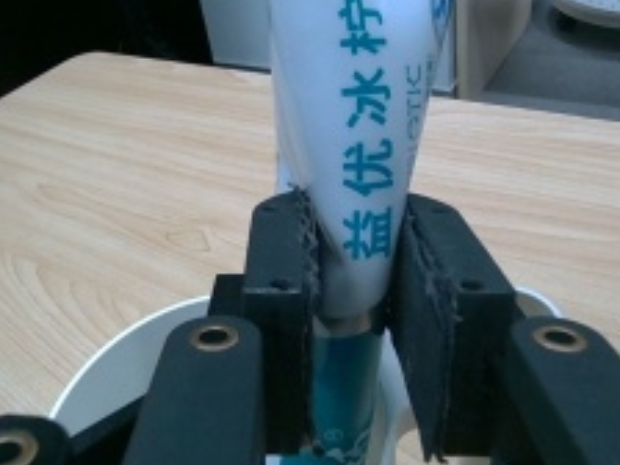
What's the camera depth reading for the spot at <380, 200> in centimetres?
Answer: around 9.2 cm
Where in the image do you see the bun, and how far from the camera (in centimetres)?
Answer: I don't see any bun in this image.
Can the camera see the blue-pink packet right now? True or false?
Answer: false
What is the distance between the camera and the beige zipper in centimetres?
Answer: I can't tell, because I don't see any beige zipper.
